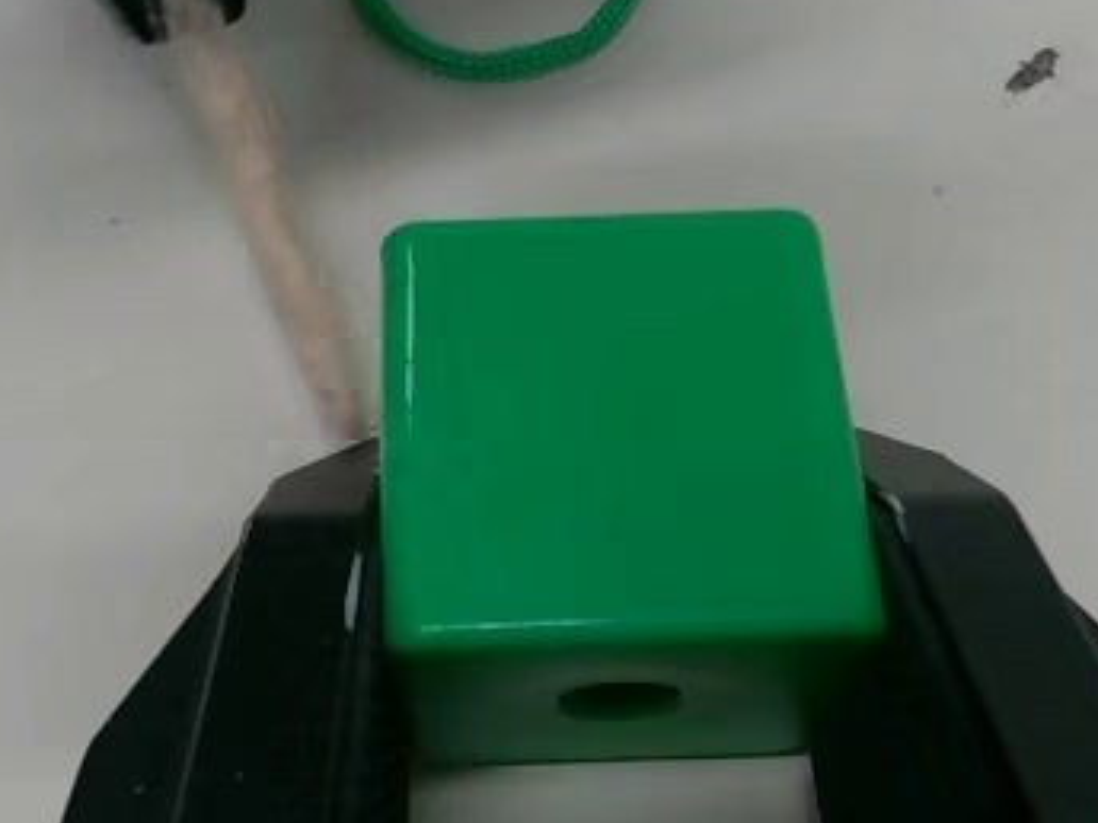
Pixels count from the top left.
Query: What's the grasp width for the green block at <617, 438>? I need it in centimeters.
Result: ~2.6 cm
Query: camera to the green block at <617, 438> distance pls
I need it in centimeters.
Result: ~6.9 cm
